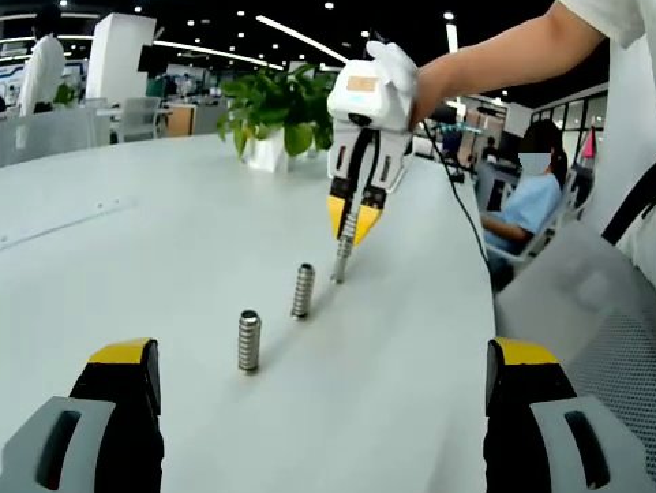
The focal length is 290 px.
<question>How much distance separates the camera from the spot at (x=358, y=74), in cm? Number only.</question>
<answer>21.8</answer>
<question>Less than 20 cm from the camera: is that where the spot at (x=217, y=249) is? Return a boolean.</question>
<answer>False</answer>
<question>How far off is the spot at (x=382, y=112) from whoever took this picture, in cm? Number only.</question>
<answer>22.1</answer>
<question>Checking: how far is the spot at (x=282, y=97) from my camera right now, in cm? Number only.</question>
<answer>62.2</answer>
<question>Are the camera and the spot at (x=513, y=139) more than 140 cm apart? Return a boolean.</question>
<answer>True</answer>
